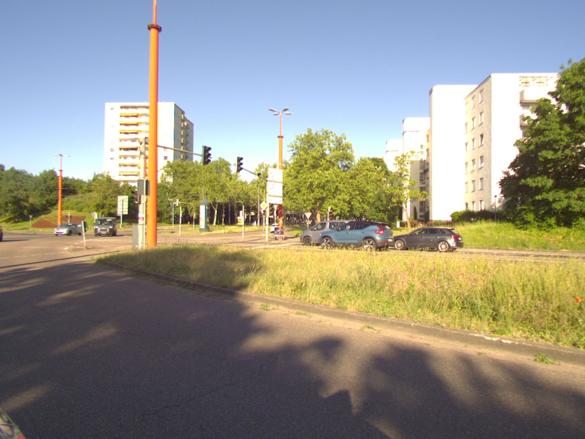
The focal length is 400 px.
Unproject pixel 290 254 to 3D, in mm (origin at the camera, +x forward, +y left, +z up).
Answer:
(11088, 33, -953)

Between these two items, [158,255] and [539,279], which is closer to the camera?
[539,279]

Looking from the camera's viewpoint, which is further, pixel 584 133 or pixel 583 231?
pixel 583 231

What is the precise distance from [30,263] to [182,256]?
6.12 meters

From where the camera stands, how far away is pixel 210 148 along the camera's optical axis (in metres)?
25.0

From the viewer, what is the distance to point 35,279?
384 inches

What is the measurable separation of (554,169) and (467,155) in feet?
80.7

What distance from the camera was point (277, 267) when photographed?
9.45 metres

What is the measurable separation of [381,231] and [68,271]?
14.3 metres

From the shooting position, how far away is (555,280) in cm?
525

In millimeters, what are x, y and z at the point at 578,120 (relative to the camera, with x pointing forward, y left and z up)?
(23422, -17361, 5834)

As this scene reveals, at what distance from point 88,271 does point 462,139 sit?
55959 millimetres

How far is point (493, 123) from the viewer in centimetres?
4689

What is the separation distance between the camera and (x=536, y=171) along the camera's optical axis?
30.0 metres

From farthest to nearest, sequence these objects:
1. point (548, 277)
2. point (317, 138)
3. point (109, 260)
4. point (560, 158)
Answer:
point (317, 138) → point (560, 158) → point (109, 260) → point (548, 277)

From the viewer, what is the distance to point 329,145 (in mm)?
60816

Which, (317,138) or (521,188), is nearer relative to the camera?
(521,188)

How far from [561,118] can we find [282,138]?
918 inches

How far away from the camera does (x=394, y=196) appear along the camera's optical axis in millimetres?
45196

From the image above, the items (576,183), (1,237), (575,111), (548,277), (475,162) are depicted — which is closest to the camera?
(548,277)

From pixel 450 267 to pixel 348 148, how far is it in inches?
2248

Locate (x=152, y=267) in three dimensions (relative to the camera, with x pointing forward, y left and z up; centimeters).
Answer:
(1034, 359, -119)

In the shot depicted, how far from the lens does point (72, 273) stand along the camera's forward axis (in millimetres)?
10833
